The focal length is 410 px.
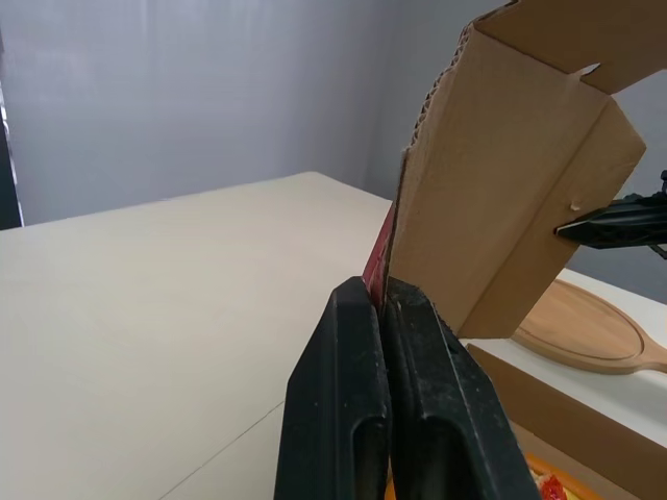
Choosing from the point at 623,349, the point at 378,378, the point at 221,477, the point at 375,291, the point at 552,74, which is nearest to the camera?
the point at 378,378

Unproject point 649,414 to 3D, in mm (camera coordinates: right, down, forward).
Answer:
(273, 143, 354)

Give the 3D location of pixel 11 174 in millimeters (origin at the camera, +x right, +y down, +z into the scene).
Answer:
(-415, -97, 520)

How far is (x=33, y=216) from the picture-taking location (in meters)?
0.57

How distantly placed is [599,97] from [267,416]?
0.920 feet

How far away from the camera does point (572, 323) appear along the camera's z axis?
0.47 m

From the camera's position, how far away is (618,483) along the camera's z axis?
0.28 meters

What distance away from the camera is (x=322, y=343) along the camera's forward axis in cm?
6.9

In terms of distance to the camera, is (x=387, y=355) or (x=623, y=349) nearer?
(x=387, y=355)

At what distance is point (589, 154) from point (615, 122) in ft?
0.07

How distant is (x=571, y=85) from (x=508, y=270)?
0.13 metres

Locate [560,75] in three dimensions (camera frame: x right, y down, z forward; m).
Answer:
(0.104, -0.081, 0.188)

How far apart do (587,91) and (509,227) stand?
8.6 centimetres

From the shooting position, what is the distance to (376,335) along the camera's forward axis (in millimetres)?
69

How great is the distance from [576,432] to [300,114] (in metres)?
0.71

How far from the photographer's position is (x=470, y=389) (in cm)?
6.1

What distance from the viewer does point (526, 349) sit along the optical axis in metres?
0.42

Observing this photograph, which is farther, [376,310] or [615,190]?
[615,190]

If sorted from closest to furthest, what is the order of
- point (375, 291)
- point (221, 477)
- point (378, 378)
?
point (378, 378)
point (375, 291)
point (221, 477)

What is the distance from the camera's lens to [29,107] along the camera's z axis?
0.52 metres

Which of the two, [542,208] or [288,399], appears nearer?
[288,399]

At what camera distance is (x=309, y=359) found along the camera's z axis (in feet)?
0.22
